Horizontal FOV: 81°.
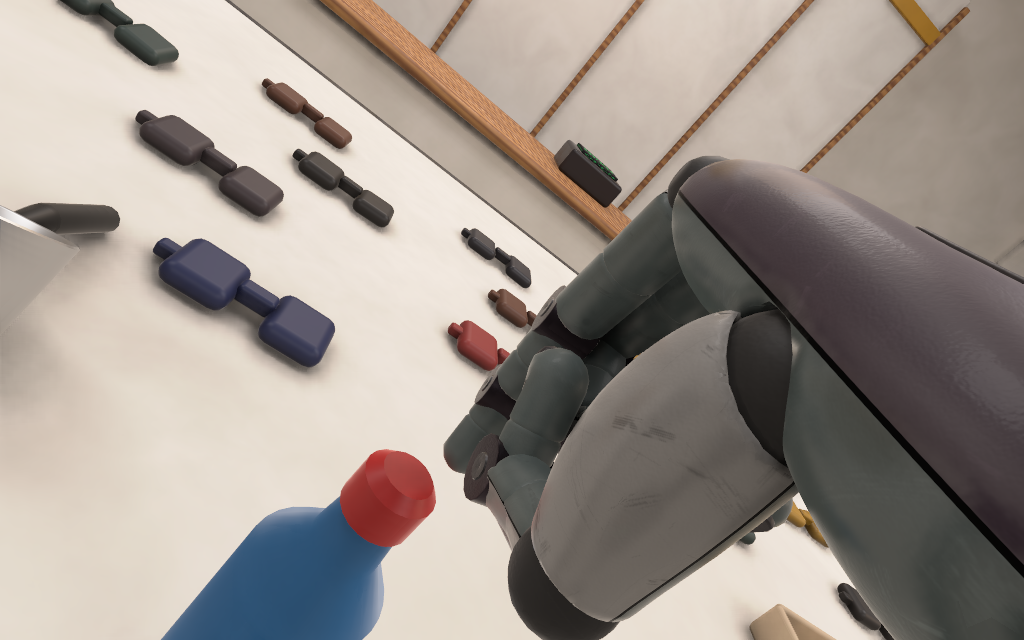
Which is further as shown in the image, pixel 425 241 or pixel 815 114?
pixel 815 114

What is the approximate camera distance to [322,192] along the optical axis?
856mm

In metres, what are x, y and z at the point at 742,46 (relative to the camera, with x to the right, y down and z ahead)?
(1.549, -1.838, 4.053)

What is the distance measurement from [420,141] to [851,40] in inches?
125.33

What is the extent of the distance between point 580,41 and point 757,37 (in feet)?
3.894

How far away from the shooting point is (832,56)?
4.100 m

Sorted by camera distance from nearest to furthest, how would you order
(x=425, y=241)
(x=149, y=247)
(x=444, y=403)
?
(x=149, y=247)
(x=444, y=403)
(x=425, y=241)

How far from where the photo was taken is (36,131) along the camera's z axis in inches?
20.94

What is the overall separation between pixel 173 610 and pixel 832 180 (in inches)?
207.34

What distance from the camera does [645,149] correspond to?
433.6 centimetres

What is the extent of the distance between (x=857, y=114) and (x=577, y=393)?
500.2cm

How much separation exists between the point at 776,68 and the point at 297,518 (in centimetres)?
470.2

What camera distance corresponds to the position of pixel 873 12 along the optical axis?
3.987 meters

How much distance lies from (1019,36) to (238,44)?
538.6 cm

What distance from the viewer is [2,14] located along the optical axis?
638 mm

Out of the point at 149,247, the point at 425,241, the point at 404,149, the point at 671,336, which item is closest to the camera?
the point at 671,336

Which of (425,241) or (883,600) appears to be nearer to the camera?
(883,600)

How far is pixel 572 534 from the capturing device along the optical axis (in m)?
0.095

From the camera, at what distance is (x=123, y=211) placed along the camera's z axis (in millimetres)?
530

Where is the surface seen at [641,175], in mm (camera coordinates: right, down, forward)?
(949, -1059, 4418)

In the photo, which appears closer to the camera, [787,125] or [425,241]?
[425,241]

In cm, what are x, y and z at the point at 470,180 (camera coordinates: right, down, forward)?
(-19.6, -65.8, 284.5)

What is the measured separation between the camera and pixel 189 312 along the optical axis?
491 mm
